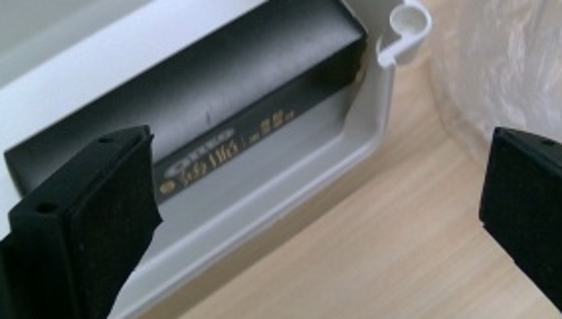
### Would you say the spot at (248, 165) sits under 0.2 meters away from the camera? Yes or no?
no

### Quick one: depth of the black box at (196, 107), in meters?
Roughly 0.210 meters.

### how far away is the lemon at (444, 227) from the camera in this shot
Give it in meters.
I can't answer that: there isn't a lemon in the photo.

